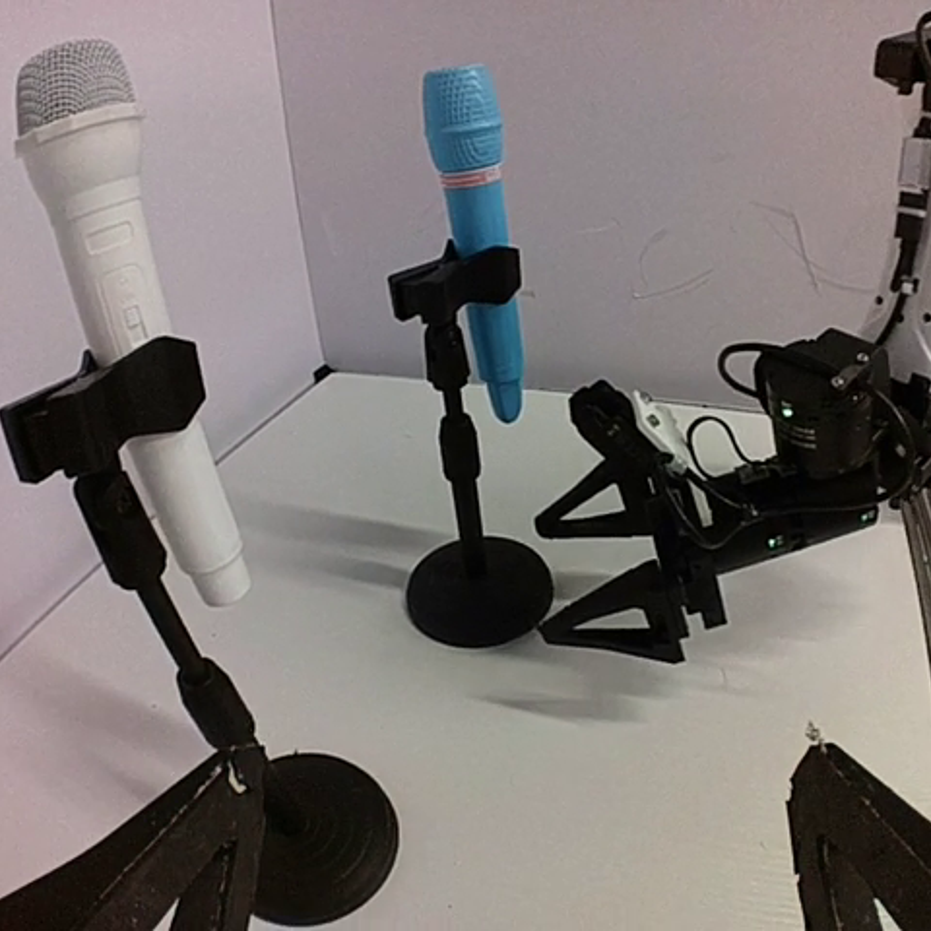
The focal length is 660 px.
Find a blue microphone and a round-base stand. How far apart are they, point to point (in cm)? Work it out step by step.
Blue microphone: pixel (458, 96), depth ≈ 32.3 cm
Round-base stand: pixel (462, 609), depth ≈ 45.9 cm
Difference across the image ≈ 30.6 cm
Depth difference = 45.9 - 32.3 = 13.6 cm
Straight-line distance = √(difference across the image² + depth difference²) = √(30.6² + 13.6²) = 33.5 cm
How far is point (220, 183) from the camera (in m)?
0.665
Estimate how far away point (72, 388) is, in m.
0.169
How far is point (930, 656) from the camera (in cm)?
39.4
